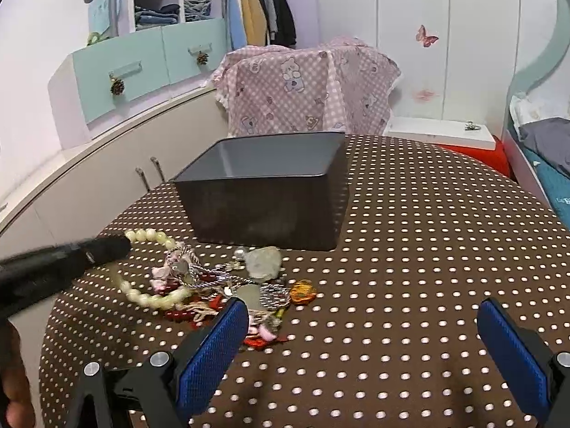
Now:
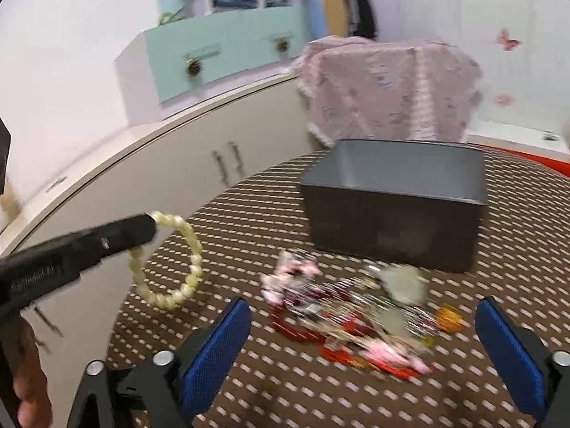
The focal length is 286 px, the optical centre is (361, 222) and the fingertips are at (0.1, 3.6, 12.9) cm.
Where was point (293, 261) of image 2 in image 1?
[176, 253]
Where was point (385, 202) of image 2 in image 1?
[245, 187]
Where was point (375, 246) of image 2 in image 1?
[247, 232]
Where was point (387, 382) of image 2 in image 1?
[242, 352]
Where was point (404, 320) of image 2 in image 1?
[259, 294]
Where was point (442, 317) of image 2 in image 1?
[296, 290]
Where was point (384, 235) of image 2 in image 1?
[252, 221]
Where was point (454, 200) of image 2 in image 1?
[301, 175]
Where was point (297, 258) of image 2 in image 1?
[180, 250]
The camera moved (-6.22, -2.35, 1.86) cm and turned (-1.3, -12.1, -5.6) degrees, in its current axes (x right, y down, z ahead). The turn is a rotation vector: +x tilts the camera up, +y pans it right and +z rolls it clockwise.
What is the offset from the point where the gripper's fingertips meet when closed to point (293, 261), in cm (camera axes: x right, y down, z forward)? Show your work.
Same point in image 1: (176, 253)
Lens distortion: too large to triangulate
Depth: about 22.6 cm
Right of the camera: about -5.5 cm
Down from the camera: about 3.2 cm
Offset = (right, down, depth) - fingertips = (-5.5, 3.2, 22.6) - (0.1, 3.6, 12.9) = (-5.6, -0.4, 9.7) cm
Between the fingers? no
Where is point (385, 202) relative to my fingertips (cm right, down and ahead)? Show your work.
Same point in image 1: (245, 187)
Lens distortion: too large to triangulate
Depth: about 19.4 cm
Right of the camera = (x - centre x) * depth / focal length = (385 - 361) * 19.4 / 286 = 1.6 cm
Down from the camera = (y - centre y) * depth / focal length = (202 - 222) * 19.4 / 286 = -1.4 cm
Offset = (right, down, depth) - fingertips = (1.6, -1.4, 19.4) - (0.1, 3.6, 12.9) = (1.5, -5.0, 6.5) cm
Between the fingers? no
